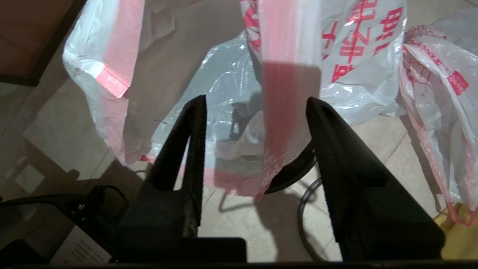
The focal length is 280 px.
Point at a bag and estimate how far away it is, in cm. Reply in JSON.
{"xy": [454, 85], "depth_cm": 44.7}
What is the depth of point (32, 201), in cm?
52.2
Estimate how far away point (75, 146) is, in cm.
78.1
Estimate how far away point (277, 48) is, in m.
0.13
